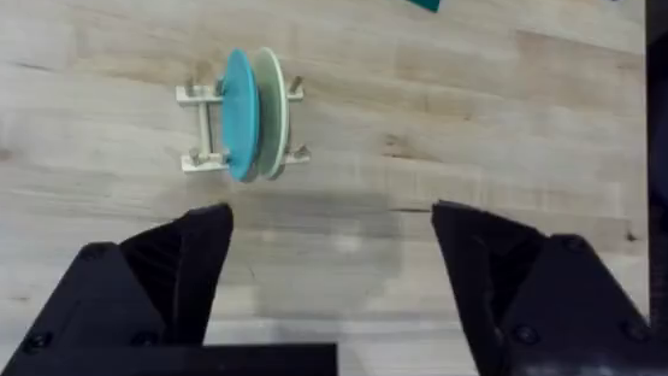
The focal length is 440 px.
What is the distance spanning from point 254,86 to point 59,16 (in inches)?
9.06

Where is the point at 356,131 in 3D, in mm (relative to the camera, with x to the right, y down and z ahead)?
(25, -62, 487)

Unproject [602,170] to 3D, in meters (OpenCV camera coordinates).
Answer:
(0.347, -0.023, 0.574)

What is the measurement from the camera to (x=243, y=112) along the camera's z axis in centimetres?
36.4

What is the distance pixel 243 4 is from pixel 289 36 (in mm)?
58

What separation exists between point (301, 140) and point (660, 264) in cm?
171.0

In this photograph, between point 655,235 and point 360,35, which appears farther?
point 655,235

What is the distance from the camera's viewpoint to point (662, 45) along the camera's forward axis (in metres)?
1.151

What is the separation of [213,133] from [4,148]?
7.27 inches

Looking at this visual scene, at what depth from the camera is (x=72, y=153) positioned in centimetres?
40.9

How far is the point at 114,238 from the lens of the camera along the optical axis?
0.413 m

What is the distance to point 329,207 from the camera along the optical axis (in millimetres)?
472

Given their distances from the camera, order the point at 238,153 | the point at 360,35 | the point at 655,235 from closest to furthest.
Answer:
the point at 238,153 → the point at 360,35 → the point at 655,235

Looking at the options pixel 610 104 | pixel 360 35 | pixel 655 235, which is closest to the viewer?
pixel 360 35

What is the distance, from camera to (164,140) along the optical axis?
1.417 feet

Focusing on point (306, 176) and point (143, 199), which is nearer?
point (143, 199)

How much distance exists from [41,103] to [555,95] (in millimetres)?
578

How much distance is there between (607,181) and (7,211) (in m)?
0.672

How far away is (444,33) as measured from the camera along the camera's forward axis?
1.726 feet

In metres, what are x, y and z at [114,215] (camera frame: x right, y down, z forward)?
(-0.207, 0.026, 0.415)

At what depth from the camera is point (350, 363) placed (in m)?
0.465

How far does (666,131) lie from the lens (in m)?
1.065

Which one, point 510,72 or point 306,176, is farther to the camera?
point 510,72
